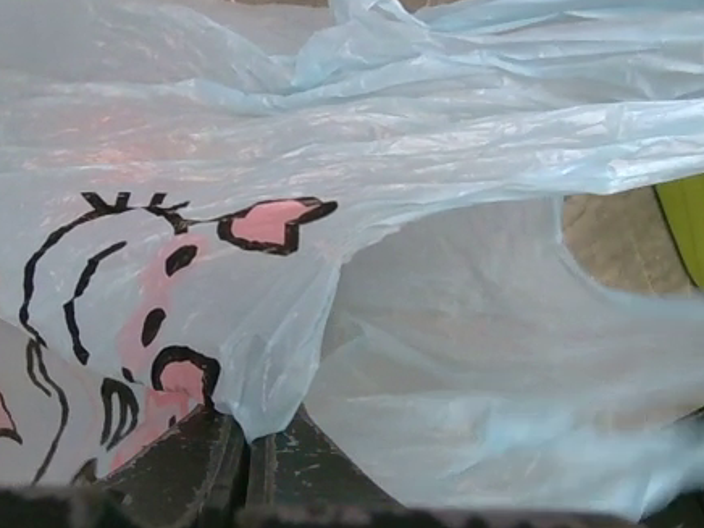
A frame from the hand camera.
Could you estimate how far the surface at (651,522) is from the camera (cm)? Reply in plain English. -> Relative to the camera, the surface at (651,522) sits at a depth of 55.1cm.
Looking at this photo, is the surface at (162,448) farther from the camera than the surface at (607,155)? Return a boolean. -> False
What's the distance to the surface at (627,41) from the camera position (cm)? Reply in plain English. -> Measured from the camera, the surface at (627,41) is 16.0cm away.
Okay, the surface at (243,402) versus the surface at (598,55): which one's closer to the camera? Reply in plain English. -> Measured from the camera, the closer of the surface at (243,402) and the surface at (598,55) is the surface at (243,402).
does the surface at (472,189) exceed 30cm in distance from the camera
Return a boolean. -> False
